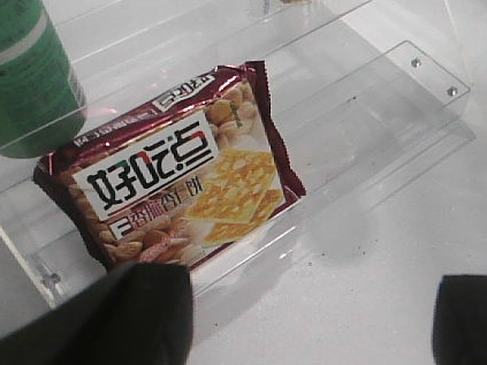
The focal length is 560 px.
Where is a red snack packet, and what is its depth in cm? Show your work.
Pixel: (176, 179)
Opposite edges: (80, 230), (276, 130)
Span in pixels = √((276 - 80)² + (230 - 130)²) = 220 px
True span ≈ 13.6 cm
Depth = focal length × true span / span in pixels = 560 × 13.6 / 220 = 34.6 cm
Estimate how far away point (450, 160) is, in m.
0.47
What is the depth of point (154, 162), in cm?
32.7
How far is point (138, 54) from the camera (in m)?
0.53
